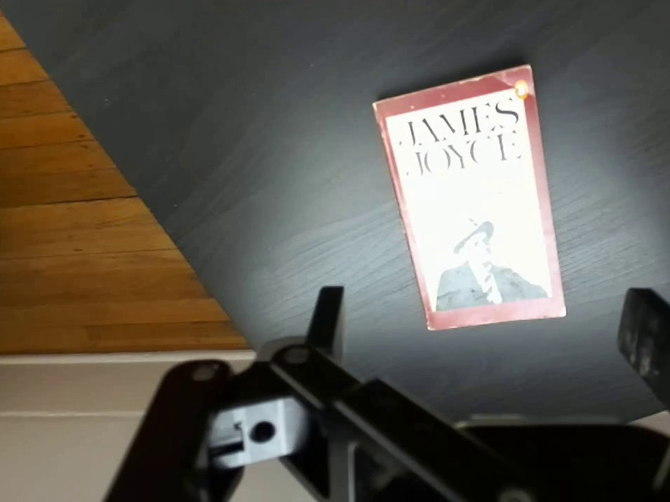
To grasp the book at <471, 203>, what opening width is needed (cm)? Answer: approx. 11.0 cm
